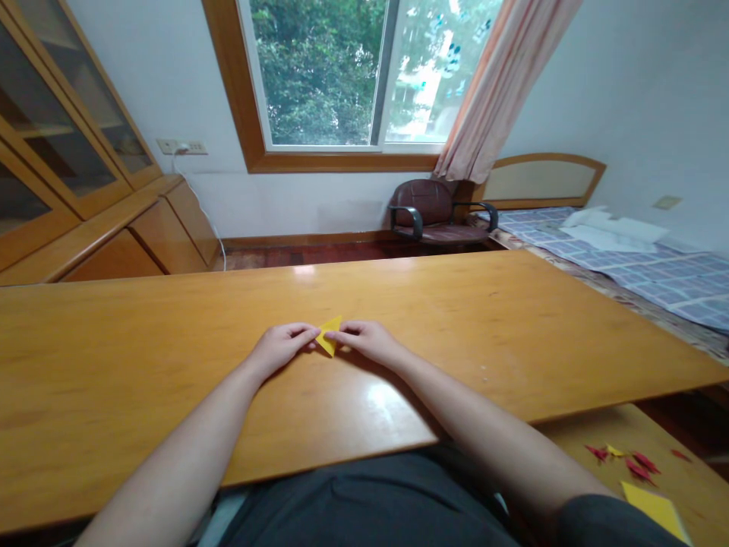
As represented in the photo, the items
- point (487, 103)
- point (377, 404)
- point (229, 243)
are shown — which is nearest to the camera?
point (377, 404)

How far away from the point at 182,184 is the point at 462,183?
1819mm

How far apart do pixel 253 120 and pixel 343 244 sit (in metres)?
1.18

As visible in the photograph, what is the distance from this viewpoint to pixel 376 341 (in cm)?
37.6

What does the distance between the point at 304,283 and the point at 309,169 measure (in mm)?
1387

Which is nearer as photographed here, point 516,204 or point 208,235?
point 208,235

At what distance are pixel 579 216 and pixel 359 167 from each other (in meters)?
1.52

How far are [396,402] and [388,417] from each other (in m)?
0.03

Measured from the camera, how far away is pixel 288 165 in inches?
58.86

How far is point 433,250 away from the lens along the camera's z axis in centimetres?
207.6

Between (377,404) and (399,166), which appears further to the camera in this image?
(399,166)

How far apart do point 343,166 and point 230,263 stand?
48.16 inches

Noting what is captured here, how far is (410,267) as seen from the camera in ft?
2.26

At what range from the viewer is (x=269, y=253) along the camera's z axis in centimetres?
187.6

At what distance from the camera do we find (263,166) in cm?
144.3

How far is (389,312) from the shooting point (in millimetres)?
522

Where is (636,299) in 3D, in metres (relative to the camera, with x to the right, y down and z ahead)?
(1.093, 0.143, 1.086)

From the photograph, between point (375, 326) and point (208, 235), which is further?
point (208, 235)

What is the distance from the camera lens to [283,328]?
375mm

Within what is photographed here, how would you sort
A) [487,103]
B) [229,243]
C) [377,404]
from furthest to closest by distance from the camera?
[229,243] → [487,103] → [377,404]

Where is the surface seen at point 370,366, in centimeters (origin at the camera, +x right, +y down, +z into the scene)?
(0.9, 21.2, 41.2)

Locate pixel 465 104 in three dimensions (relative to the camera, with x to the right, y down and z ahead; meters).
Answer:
(0.573, -1.290, 1.430)

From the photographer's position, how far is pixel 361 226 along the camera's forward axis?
6.555 feet
